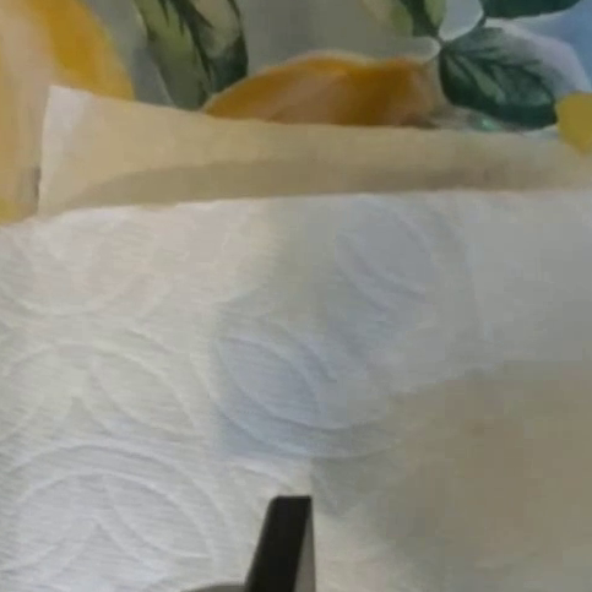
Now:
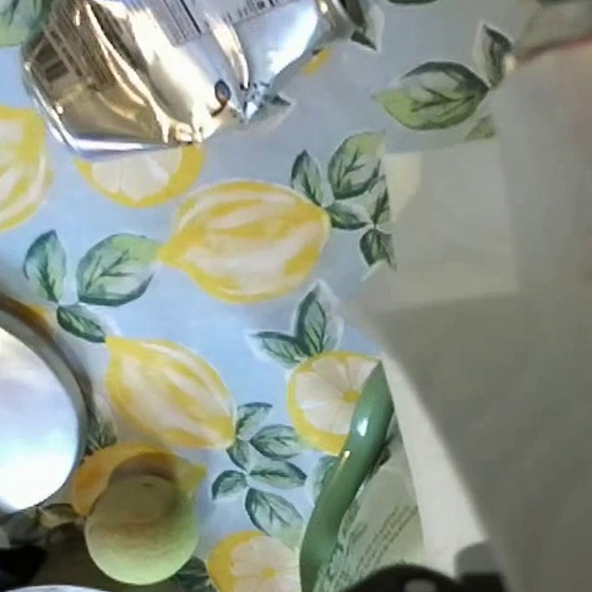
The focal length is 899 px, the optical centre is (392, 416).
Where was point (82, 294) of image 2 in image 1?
out of view
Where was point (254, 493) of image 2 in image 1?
out of view
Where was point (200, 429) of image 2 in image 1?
out of view
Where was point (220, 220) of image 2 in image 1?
out of view
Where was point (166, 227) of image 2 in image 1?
out of view
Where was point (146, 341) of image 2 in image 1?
out of view
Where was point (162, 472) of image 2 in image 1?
out of view
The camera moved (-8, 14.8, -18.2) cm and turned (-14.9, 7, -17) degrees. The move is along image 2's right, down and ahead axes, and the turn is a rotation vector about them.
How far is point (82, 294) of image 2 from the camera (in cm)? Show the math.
Same point in image 1: out of view, so can't triangulate
Depth by eye ≈ 50.6 cm
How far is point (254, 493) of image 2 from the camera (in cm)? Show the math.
Same point in image 1: out of view, so can't triangulate
Depth by eye ≈ 58.9 cm
